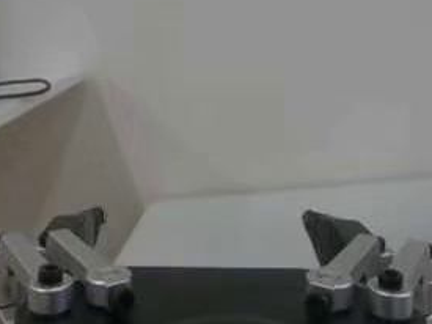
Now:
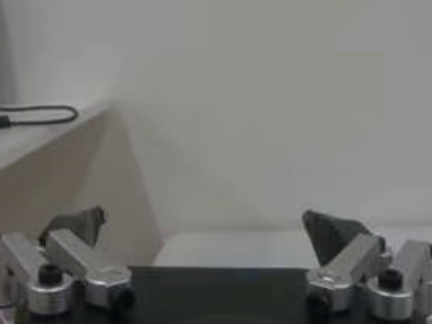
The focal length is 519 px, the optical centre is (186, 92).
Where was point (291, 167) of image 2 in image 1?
[265, 130]
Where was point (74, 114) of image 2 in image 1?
[47, 86]
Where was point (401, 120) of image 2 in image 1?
[369, 79]
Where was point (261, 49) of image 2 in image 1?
[231, 15]
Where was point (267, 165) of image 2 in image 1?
[242, 129]
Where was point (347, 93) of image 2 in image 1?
[317, 55]
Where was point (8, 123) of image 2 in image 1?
out of view
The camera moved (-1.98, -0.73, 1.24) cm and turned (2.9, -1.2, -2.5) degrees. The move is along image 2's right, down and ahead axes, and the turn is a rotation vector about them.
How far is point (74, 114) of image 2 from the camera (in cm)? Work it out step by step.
Same point in image 1: (47, 86)
Lens distortion: small
Without the rotation = (47, 86) rotated by (-2.9, 1.2, 2.5) degrees = (58, 106)
Disparity in x = 58 − 74 = -16 px
Pixels from centre = 58 − 186 = -128 px
Depth = (focal length × move right − pixels from centre × move ahead) / disparity = (519 × (-1.98) − (-128) × 1.24) / (-16) = (-1027.62 − (-158.72)) / (-16) = -868.9 / (-16) = 54.3 cm
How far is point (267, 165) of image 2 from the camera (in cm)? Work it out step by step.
Same point in image 1: (242, 129)
Lens distortion: small
Without the rotation = (242, 129) rotated by (-2.9, 1.2, 2.5) degrees = (251, 158)
Disparity in x = 251 − 267 = -16 px
Pixels from centre = 251 − 186 = 65 px
Depth = (focal length × move right − pixels from centre × move ahead) / disparity = (519 × (-1.98) − 65 × 1.24) / (-16) = (-1027.62 − 80.6) / (-16) = -1108.22 / (-16) = 69.3 cm
